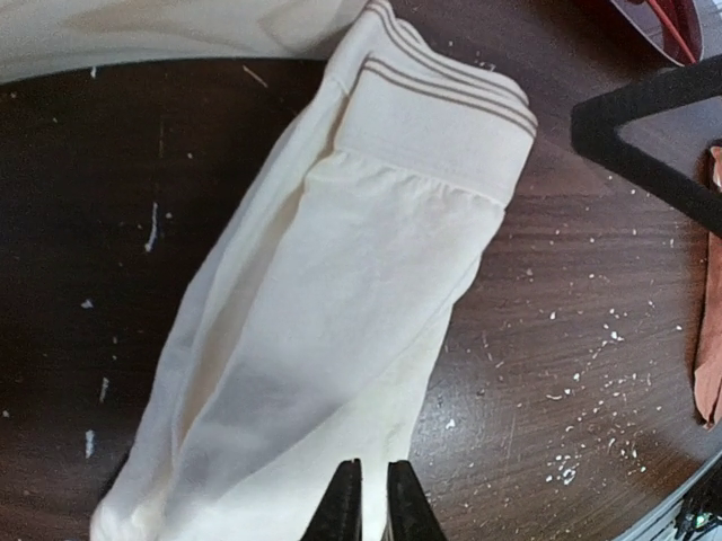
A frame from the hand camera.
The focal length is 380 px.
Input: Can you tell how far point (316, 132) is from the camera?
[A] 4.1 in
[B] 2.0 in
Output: A
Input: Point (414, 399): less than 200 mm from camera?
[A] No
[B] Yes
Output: B
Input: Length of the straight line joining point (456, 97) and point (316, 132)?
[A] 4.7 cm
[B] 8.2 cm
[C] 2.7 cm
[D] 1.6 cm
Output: A
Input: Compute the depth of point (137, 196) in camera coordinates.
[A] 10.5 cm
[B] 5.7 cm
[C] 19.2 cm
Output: A
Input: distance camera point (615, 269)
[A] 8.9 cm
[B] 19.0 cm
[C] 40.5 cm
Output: B
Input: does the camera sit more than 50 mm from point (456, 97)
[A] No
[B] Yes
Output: B
